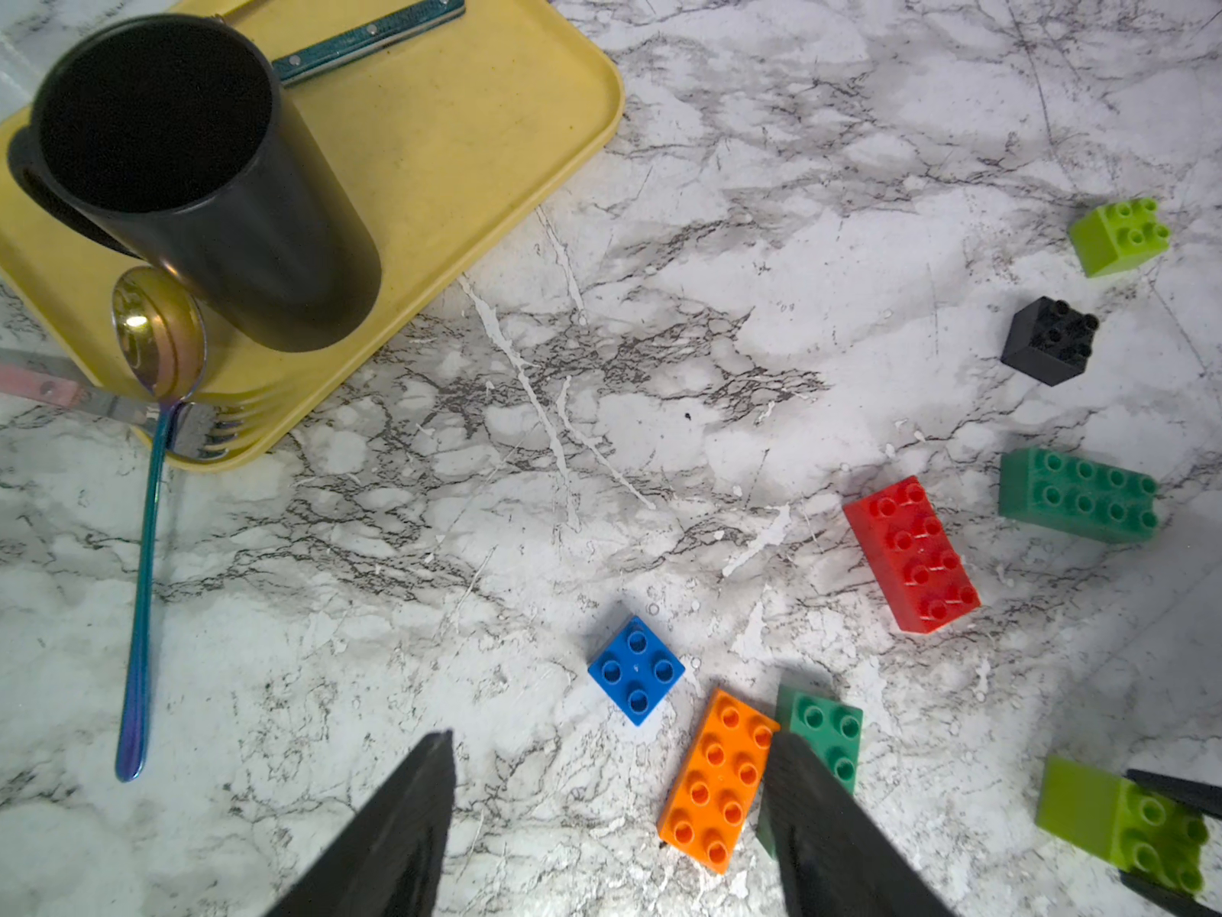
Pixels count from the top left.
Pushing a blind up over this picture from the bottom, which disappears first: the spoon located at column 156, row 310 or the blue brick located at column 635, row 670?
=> The blue brick
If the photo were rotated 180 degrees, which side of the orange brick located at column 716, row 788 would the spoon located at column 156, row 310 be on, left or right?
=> Right
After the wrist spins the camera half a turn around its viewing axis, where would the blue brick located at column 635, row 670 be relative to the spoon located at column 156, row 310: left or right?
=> Left
